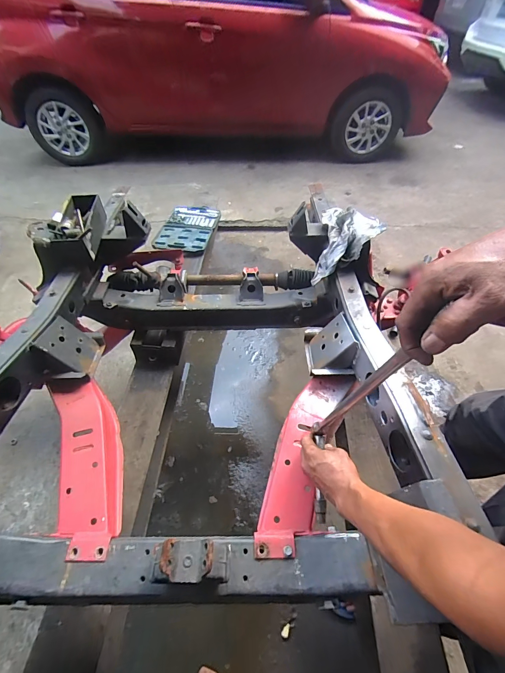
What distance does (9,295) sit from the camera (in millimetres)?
1593

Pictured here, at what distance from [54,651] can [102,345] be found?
0.60 meters

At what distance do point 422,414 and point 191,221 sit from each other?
128.2 centimetres

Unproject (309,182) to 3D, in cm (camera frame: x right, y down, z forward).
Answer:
(43.1, -116.5, 239.6)

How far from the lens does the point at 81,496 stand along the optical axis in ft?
1.92

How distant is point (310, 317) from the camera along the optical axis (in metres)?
0.93

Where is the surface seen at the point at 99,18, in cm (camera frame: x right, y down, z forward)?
(-95.5, -199.1, 199.0)

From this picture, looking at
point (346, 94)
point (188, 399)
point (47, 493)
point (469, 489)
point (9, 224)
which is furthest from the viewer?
point (346, 94)

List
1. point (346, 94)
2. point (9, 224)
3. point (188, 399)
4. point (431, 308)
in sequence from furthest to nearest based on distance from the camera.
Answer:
1. point (346, 94)
2. point (9, 224)
3. point (188, 399)
4. point (431, 308)

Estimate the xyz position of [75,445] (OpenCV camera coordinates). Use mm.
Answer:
(-354, 217, 634)

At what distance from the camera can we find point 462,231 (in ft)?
6.57

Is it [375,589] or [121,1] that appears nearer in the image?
[375,589]

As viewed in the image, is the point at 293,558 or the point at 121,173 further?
the point at 121,173

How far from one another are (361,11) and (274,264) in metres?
1.72

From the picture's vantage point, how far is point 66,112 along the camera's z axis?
2.21m

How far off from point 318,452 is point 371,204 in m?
2.14

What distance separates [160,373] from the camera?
993 millimetres

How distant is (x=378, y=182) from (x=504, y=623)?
2.63 meters

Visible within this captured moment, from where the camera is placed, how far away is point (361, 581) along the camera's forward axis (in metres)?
0.46

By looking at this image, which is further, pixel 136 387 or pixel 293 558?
pixel 136 387

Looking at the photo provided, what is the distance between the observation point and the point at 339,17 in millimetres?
2011

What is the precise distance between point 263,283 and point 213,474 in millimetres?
696

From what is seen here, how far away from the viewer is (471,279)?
9.78 inches
